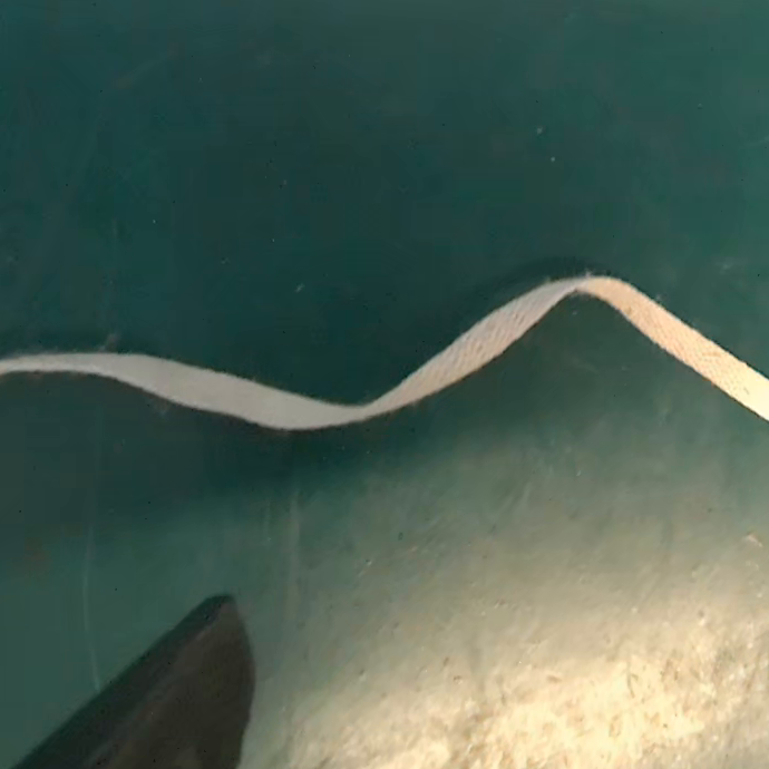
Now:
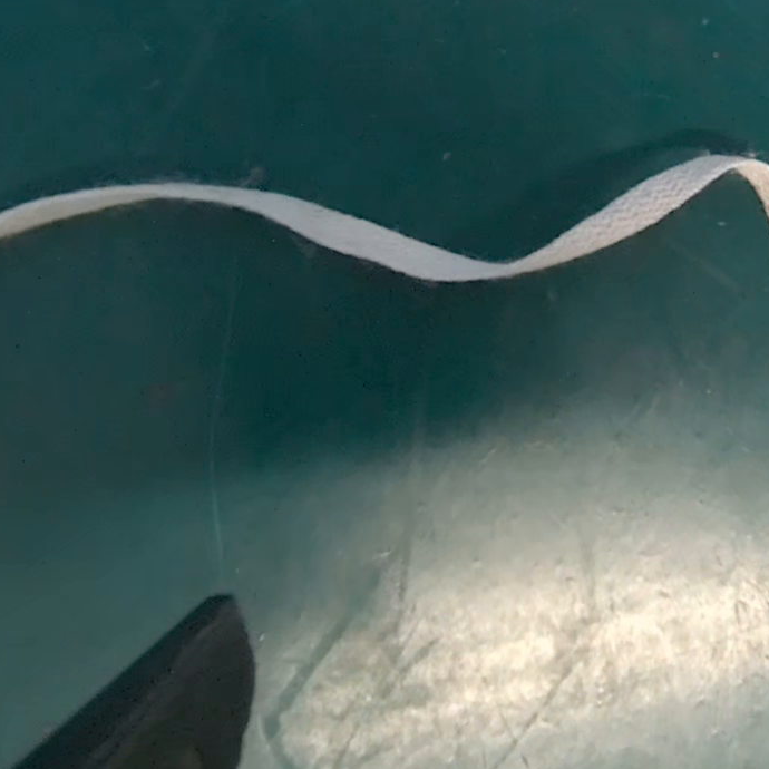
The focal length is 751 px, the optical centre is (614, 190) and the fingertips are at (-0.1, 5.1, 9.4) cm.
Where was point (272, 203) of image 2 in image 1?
[128, 365]
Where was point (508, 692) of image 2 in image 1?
out of view
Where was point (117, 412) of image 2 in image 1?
out of view
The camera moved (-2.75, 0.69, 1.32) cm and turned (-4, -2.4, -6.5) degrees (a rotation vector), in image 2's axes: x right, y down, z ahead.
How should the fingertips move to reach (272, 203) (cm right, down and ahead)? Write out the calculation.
Same point in image 1: (128, 365)
Lens distortion: small
Without the rotation = (128, 365) rotated by (4, 2.4, 6.5) degrees = (163, 255)
Disparity in x = 163 - 272 = -109 px
Pixels from centre = 163 - 614 = -451 px
Depth = (focal length · move right - pixels from centre · move ahead) / disparity = (751 · (-2.75) - (-451) · 1.32) / (-109) = (-2065.25 - (-595.32)) / (-109) = -1469.93 / (-109) = 13.5 cm
Right of the camera = (x - centre x) · depth / focal length = (272 - 614) · 13.5 / 751 = -6.1 cm
Down from the camera = (y - centre y) · depth / focal length = (203 - 190) · 13.5 / 751 = 0.2 cm
Offset = (right, down, depth) - fingertips = (-6.1, 0.2, 13.5) - (-0.1, 5.1, 9.4) = (-6.0, -4.9, 4.1) cm
Would closing now pinch that exact spot? no
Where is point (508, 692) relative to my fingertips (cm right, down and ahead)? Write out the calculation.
Same point in image 1: out of view, so can't triangulate
Estimated depth ≈ 15.1 cm
Right of the camera ≈ -2.1 cm
Down from the camera ≈ 9.3 cm
Offset = (right, down, depth) - fingertips = (-2.1, 9.3, 15.1) - (-0.1, 5.1, 9.4) = (-2.0, 4.2, 5.7) cm
Would closing now pinch that exact spot? no
